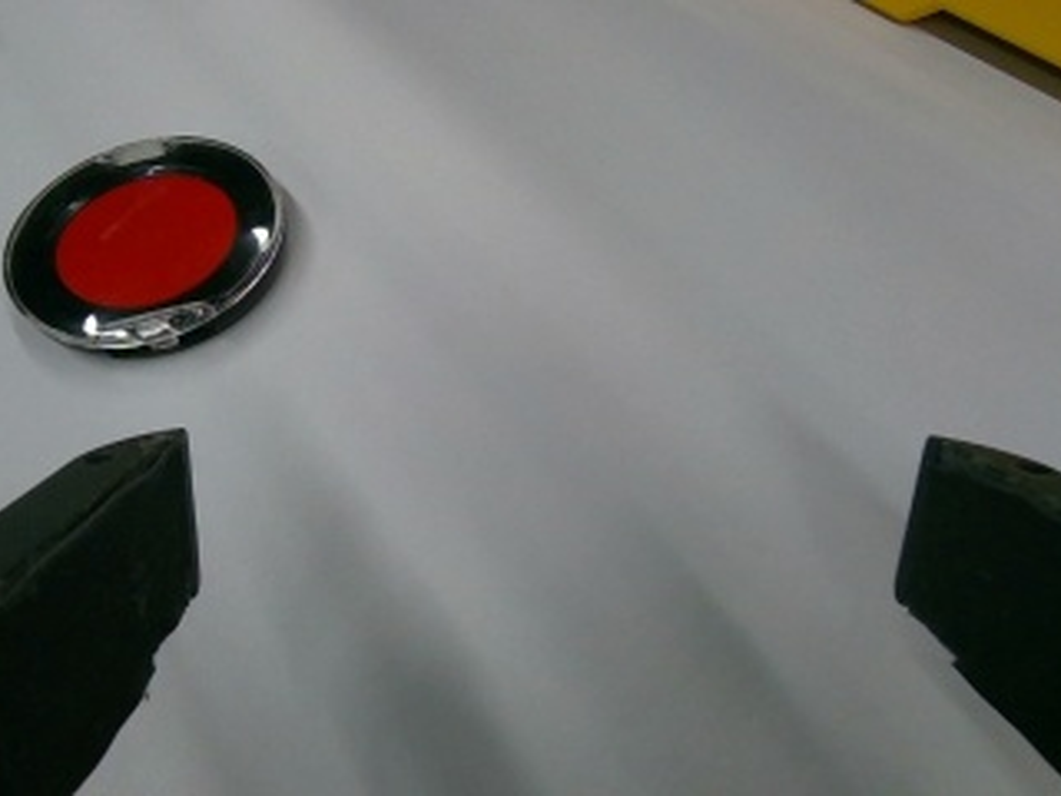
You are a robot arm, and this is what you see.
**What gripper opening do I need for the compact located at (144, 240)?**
About 6 centimeters.

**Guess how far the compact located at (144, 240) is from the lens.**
The depth is 16 centimeters.

